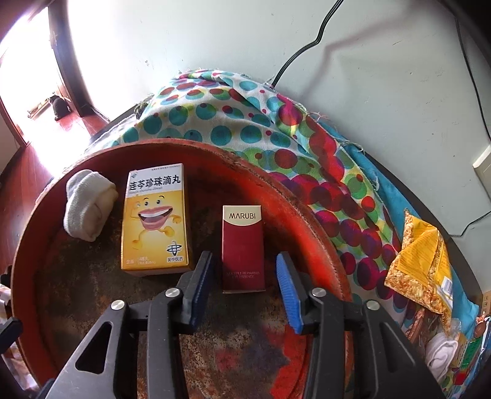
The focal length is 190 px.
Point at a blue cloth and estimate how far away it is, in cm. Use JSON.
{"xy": [391, 193], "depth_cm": 18.5}
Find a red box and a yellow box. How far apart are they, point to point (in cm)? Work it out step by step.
Red box: pixel (242, 245), depth ≈ 12.6 cm
Yellow box: pixel (154, 237), depth ≈ 12.1 cm
Gap in the image plane ≈ 6.2 cm
Depth gap = 12.6 - 12.1 = 0.5 cm
Total distance = √(gap in the image plane² + depth gap²) = √(6.2² + 0.5²) = 6.2 cm
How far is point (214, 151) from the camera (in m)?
0.152
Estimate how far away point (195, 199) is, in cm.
17.1
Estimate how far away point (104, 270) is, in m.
0.130
